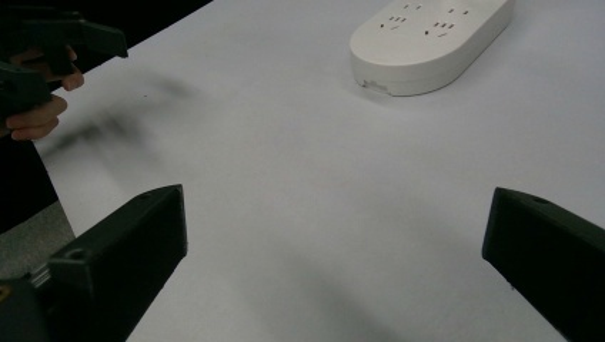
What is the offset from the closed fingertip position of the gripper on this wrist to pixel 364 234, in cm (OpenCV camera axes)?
(2.9, 3.2, 7.4)

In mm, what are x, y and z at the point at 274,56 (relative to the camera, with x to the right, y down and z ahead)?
(-32, -134, 361)

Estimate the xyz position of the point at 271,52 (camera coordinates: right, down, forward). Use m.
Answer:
(-0.036, -0.142, 0.370)

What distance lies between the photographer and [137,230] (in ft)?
0.226

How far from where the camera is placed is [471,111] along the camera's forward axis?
226mm

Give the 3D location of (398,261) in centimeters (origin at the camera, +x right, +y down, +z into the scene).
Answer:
(5.3, 5.0, 17.0)

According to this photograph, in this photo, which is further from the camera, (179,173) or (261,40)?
(261,40)

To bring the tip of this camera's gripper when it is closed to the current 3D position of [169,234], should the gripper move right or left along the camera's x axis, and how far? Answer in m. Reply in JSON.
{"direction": "left", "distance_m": 0.044}

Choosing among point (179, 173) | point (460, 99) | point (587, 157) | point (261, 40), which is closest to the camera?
point (587, 157)

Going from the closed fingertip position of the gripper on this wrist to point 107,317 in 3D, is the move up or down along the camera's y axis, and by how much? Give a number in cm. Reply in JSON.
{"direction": "down", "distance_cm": 2.2}

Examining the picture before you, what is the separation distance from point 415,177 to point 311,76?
0.163 m

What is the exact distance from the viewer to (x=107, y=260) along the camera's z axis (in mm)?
60

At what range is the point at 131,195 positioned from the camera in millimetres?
267

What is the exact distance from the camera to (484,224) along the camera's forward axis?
171mm

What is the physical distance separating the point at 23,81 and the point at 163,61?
0.809ft

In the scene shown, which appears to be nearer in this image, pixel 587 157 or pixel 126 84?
pixel 587 157

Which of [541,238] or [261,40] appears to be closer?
[541,238]

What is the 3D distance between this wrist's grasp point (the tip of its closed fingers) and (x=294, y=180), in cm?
11.8

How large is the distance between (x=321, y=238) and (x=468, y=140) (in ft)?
0.395

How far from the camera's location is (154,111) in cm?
35.3

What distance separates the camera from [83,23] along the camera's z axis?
0.291m

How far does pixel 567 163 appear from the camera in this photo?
0.180m

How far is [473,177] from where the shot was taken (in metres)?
0.191

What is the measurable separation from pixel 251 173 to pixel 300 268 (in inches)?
3.65

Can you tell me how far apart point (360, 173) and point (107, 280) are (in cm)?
17.7

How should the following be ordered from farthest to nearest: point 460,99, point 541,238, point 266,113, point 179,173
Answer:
point 266,113 → point 179,173 → point 460,99 → point 541,238

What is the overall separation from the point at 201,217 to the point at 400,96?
0.608 feet
